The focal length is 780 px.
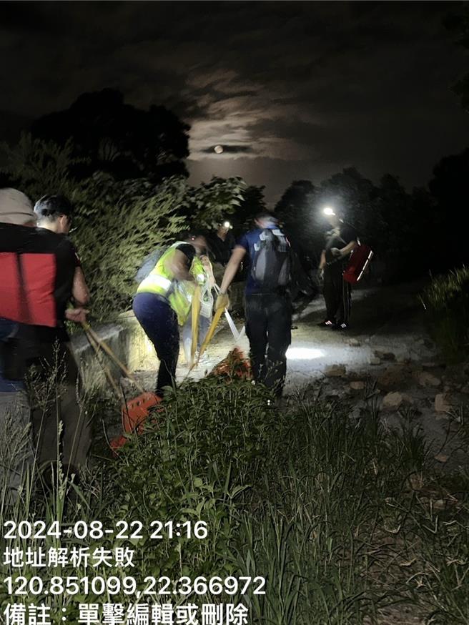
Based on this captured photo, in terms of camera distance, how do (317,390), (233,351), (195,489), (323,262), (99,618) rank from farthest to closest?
1. (323,262)
2. (317,390)
3. (233,351)
4. (195,489)
5. (99,618)

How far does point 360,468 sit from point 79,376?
5.34ft

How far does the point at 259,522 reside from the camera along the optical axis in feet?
11.3

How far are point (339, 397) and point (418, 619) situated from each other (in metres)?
4.29

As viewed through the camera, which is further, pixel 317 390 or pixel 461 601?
pixel 317 390

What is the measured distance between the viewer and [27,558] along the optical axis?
2.98 meters

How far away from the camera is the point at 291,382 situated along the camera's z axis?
834 cm

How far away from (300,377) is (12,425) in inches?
207

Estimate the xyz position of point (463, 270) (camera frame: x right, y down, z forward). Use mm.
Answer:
(4190, -765, 14328)

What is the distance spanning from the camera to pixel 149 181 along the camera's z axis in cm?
1639

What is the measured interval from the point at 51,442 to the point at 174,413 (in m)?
0.74

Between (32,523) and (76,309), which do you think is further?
(76,309)

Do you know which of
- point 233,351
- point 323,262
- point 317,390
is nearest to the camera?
point 233,351

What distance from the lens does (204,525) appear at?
3193mm

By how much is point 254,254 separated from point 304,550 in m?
3.62

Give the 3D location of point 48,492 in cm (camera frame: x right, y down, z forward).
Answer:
(-87, 84, 368)

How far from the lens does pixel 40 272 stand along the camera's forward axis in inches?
149

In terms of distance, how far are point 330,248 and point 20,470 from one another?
8.67m

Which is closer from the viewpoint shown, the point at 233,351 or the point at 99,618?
the point at 99,618

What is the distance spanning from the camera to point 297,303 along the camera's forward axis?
1678 cm

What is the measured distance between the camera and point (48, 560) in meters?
2.96

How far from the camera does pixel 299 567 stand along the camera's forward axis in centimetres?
304

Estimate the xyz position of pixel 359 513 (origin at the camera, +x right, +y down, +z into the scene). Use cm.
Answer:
(59, 95, 370)
